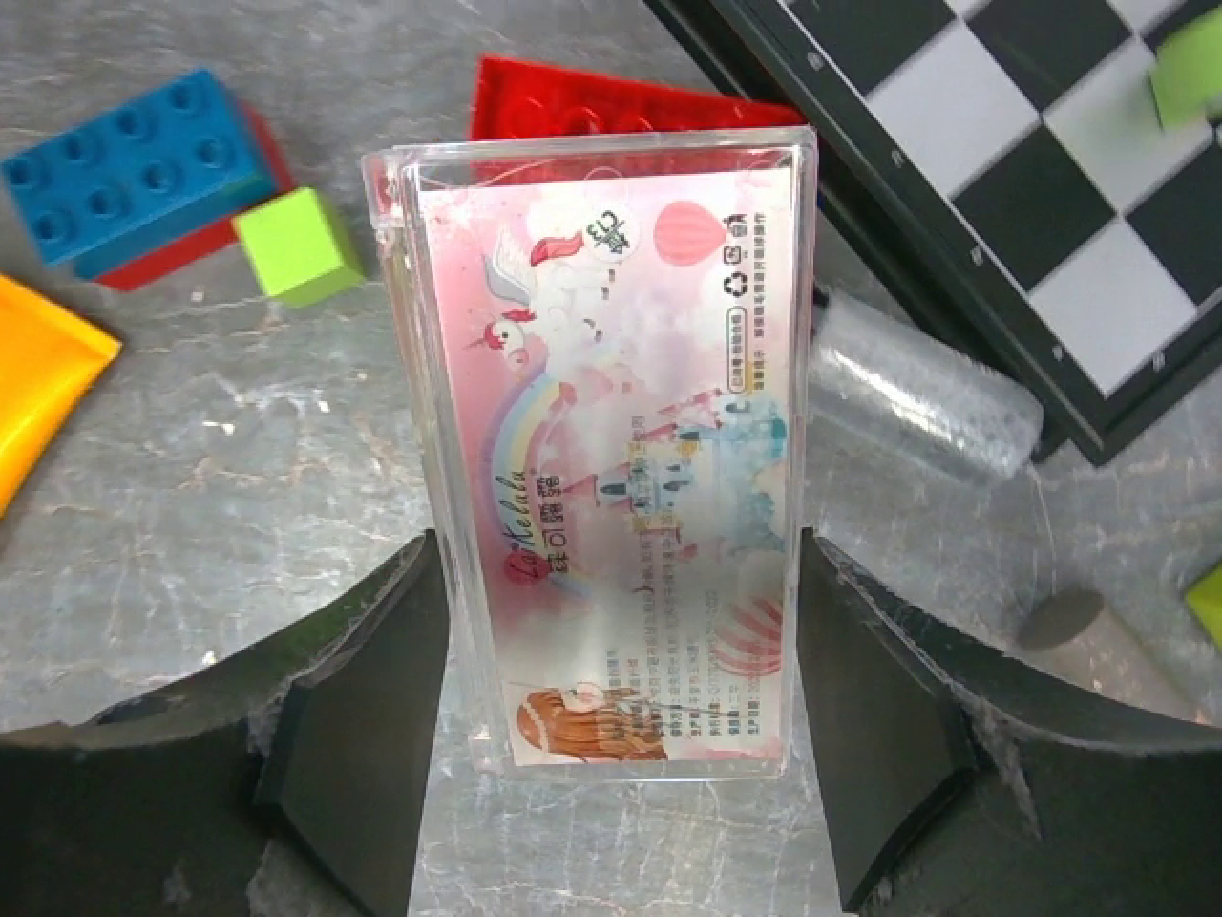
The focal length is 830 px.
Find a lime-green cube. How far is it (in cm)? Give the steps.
Position in the image: (291, 230)
Edge pixels: (255, 269), (343, 229)
Size in the image = √((343 - 255)² + (269 - 229)²) = 97 px
Real size ≈ 2.8 cm
Depth = focal length × real size / size in the image = 830 × 2.8 / 97 = 24.0 cm
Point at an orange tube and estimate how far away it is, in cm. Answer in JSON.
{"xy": [27, 358], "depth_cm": 24.9}
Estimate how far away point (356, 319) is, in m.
0.263
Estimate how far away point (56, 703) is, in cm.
26.4
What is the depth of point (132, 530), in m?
0.263
